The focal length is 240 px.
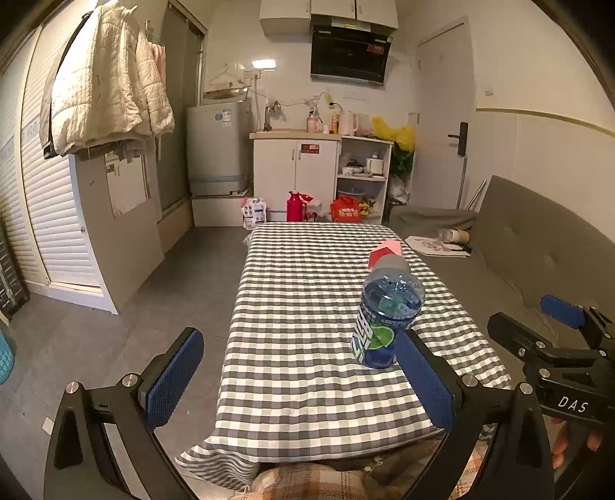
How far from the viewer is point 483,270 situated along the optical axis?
872 mm

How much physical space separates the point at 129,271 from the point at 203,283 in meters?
0.45

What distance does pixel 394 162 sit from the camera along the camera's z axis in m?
1.94

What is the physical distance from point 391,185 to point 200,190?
1802 mm

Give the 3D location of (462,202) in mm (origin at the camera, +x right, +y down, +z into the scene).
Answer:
(1137, -417, 1317)

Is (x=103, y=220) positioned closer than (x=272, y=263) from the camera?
No

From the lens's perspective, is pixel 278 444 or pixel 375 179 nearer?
pixel 278 444

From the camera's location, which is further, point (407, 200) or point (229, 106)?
point (407, 200)

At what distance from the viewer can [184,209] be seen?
70.60 inches

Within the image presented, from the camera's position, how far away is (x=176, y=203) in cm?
169.2

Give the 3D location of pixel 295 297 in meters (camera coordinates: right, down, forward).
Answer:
(-0.005, 0.056, 0.381)

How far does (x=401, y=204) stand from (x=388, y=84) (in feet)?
4.25

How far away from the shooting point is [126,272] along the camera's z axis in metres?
1.03

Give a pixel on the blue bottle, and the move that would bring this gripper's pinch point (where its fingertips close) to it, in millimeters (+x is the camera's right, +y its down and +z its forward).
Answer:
(384,319), offset (88, 23, 94)

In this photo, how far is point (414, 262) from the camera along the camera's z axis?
494 millimetres

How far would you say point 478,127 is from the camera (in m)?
1.00

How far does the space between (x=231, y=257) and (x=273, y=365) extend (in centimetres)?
133.2

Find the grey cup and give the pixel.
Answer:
[392,264]

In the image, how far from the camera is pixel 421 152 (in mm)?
1826
